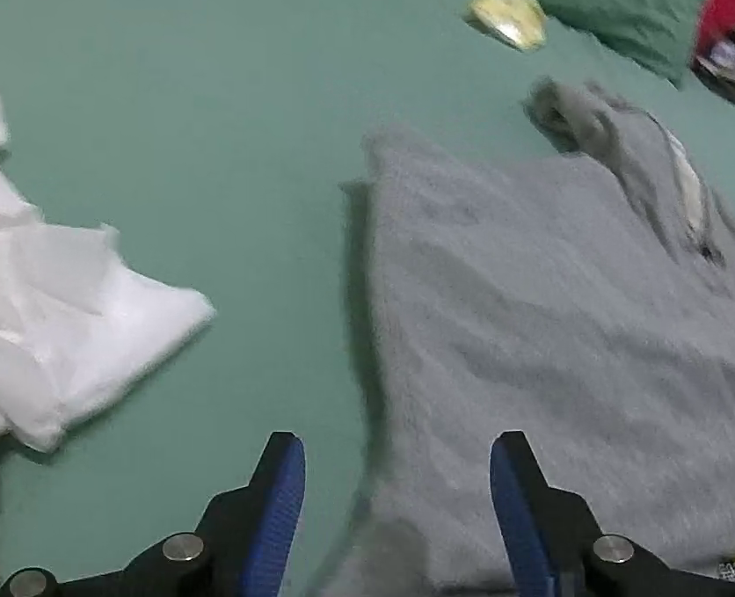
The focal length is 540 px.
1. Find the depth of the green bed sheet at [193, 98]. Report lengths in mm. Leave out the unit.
331
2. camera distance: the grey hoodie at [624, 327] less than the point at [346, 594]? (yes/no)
No.
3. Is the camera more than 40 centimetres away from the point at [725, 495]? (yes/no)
No.
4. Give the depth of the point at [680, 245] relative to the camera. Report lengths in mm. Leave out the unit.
349
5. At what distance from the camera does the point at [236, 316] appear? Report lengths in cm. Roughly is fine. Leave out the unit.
22
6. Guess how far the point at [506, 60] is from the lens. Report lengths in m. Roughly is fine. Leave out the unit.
0.55
